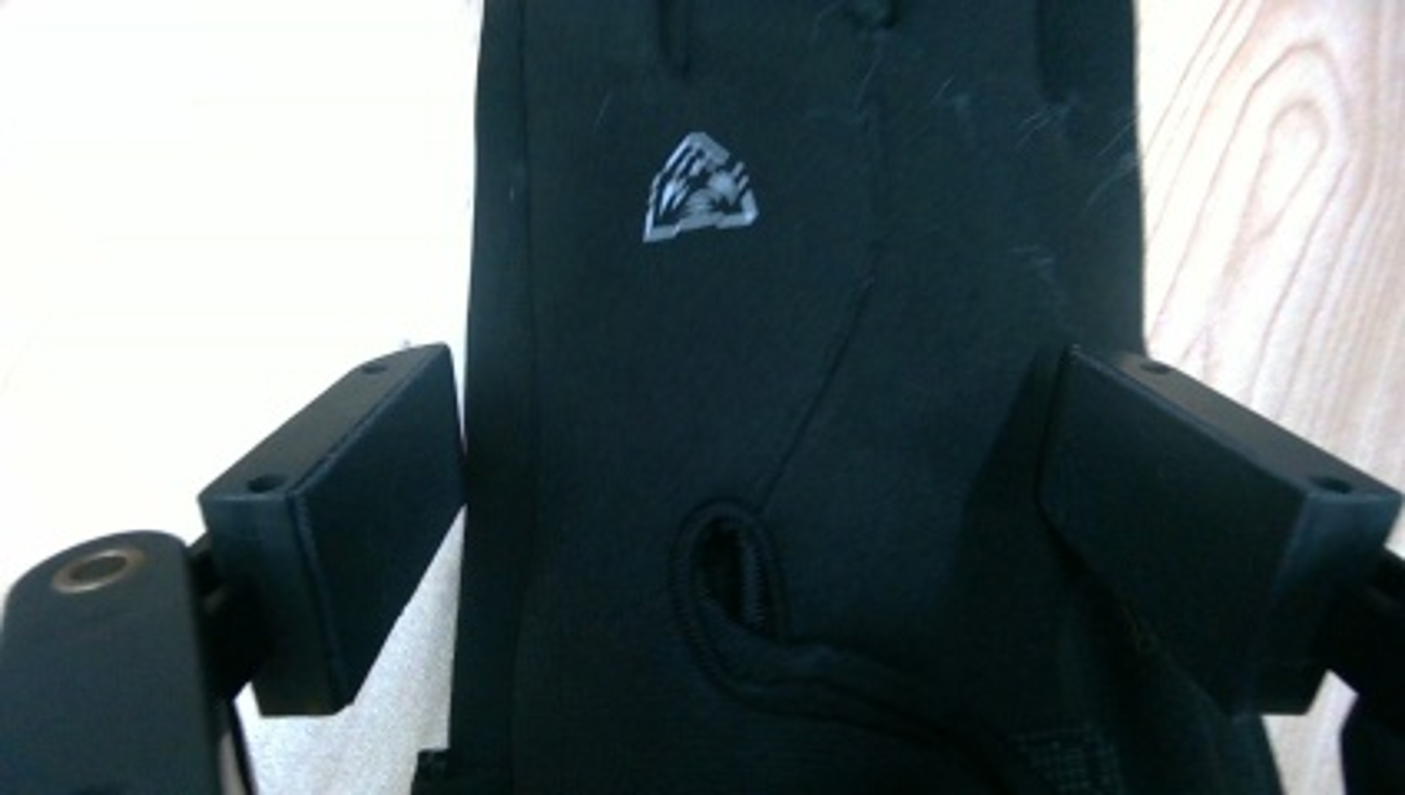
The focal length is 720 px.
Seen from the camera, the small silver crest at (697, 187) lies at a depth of 11.0 centimeters.
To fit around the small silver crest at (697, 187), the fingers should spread 1.5 centimeters.
